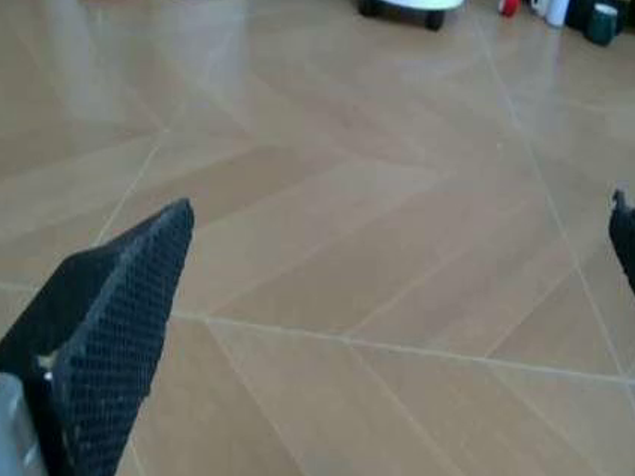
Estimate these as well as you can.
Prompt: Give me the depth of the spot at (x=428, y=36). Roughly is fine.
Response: Approximately 151 cm

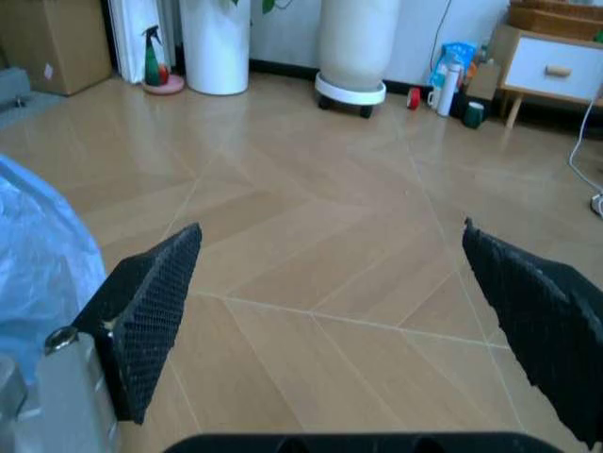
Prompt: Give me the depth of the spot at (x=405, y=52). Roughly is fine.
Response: Approximately 187 cm

